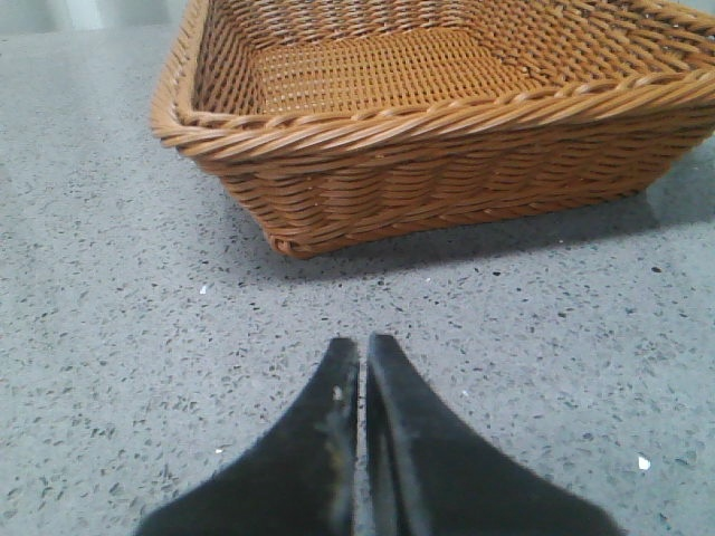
After going 2 in forward, am I still short of the brown basket near (447, 168)? Yes or no?
=> Yes
Calculate the gripper-frame translation, excluding approach, that aligns the gripper with the brown basket near (447, 168). (Unit: inches) Use signs: + is right and down.
=> +1.3, -1.2
